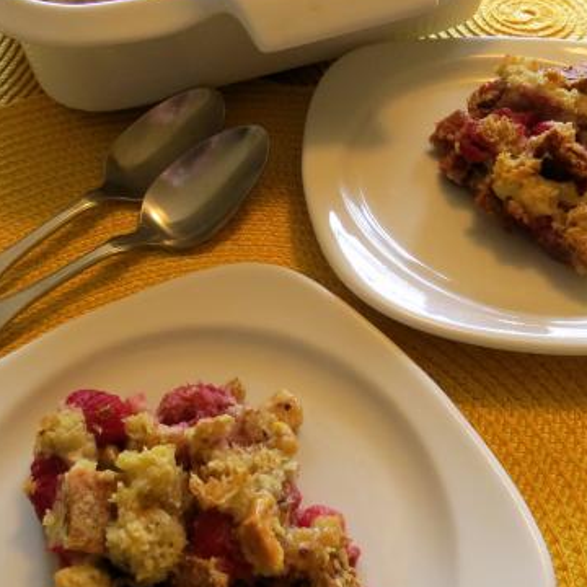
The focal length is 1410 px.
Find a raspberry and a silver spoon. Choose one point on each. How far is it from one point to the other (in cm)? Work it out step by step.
Raspberry: pixel (193, 403), depth: about 41.0 cm
Silver spoon: pixel (158, 227), depth: about 48.0 cm
Gap across the image: about 5.5 cm
Depth gap = 48.0 - 41.0 = 7.0 cm
Distance = sqrt(gap across the image^2 + depth gap^2) = sqrt(5.5^2 + 7.0^2) = 8.9 cm
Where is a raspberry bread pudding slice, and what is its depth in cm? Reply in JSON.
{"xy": [193, 529], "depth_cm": 38.1}
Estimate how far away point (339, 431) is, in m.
0.422
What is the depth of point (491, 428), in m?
0.431
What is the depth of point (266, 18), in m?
0.436
